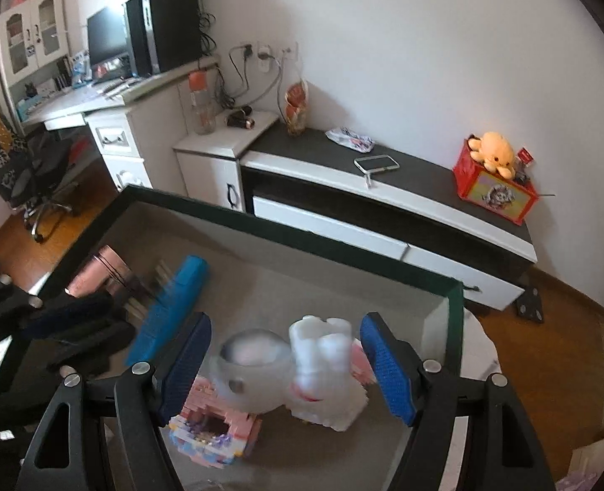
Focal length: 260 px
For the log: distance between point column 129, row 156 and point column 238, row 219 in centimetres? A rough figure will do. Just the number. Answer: 86
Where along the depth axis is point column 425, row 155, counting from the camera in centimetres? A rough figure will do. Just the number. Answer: 94
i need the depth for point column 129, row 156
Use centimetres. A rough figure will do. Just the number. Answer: 74
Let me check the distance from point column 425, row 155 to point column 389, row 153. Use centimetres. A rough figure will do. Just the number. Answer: 17
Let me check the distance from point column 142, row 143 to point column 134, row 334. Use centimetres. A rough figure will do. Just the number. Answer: 85
